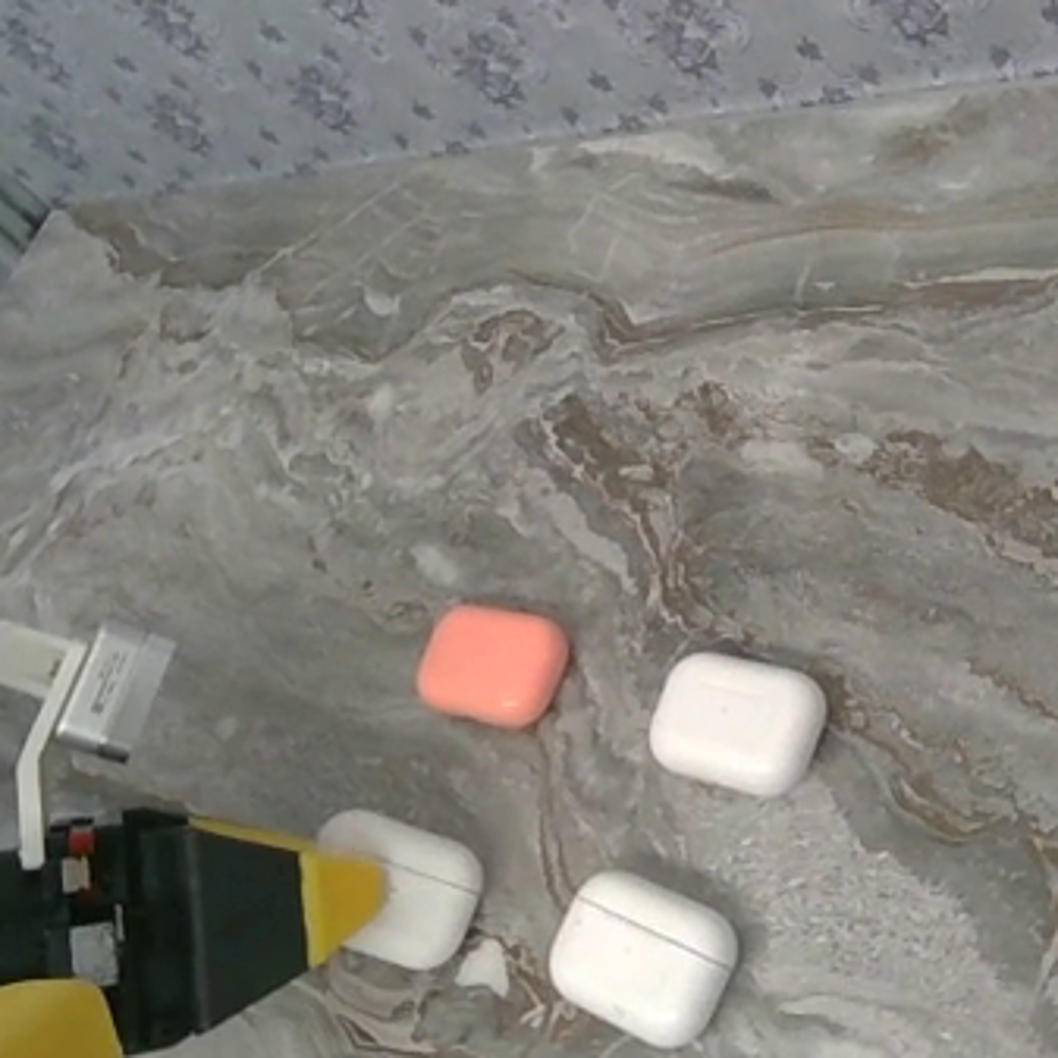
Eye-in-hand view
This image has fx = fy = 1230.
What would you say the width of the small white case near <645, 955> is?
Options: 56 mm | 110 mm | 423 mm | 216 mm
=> 56 mm
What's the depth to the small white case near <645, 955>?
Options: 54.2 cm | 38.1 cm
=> 38.1 cm
